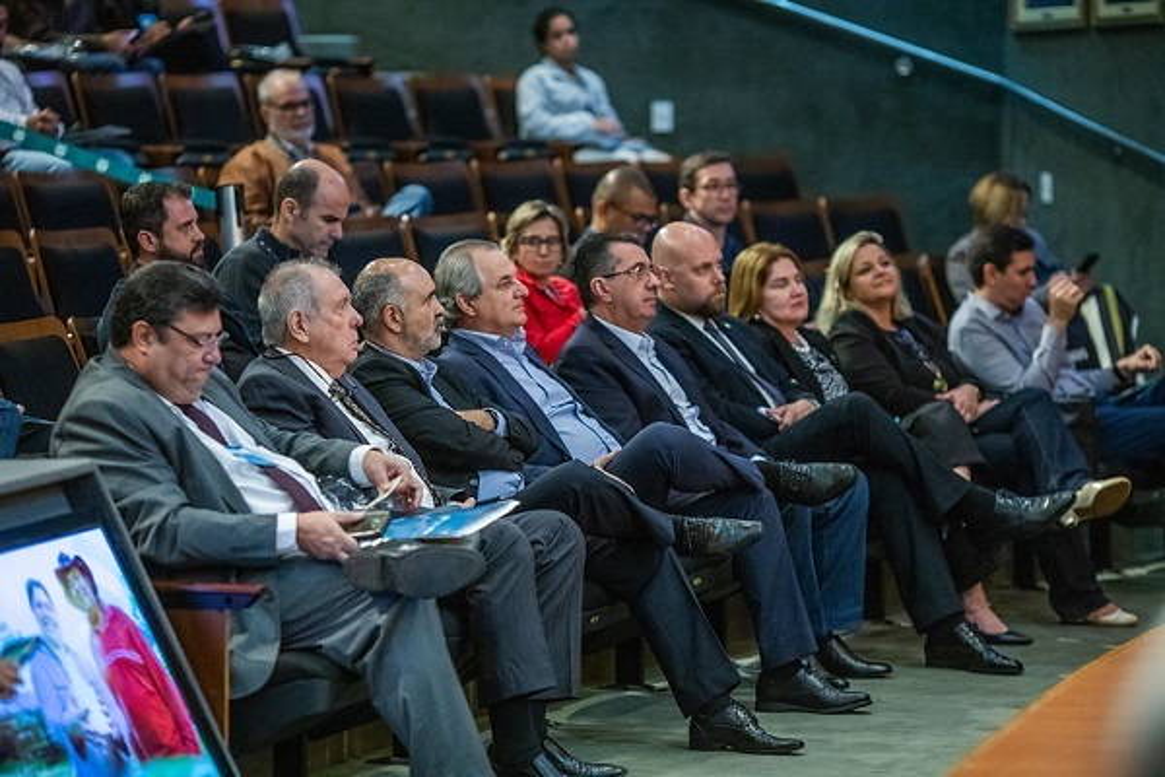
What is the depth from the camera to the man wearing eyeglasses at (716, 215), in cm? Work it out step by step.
Edges: (718, 151), (726, 276)
True size across the view ≈ 36.5 cm
Size in pixels = √((726 − 718)² + (276 − 151)²) = 125 px
Focal length ≈ 3510 px
Depth = focal length × true size / size in pixels = 3510 × 36.5 / 125 = 1024.9 cm
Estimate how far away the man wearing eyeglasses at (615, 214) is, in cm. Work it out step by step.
Edges: (616, 167), (572, 278)
True size across the view ≈ 33.4 cm
Size in pixels = √((616 − 572)² + (278 − 167)²) = 119 px
Depth = focal length × true size / size in pixels = 3510 × 33.4 / 119 = 985.2 cm
